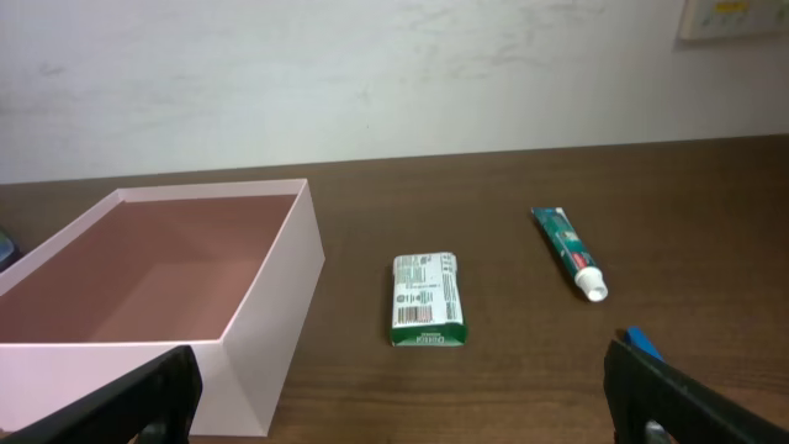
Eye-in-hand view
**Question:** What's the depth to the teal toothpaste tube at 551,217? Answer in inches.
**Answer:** 16.3 in

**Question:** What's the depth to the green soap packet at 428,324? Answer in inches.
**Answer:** 11.4 in

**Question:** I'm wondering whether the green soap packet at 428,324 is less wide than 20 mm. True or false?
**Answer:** false

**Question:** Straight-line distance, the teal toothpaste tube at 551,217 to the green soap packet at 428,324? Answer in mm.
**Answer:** 202 mm

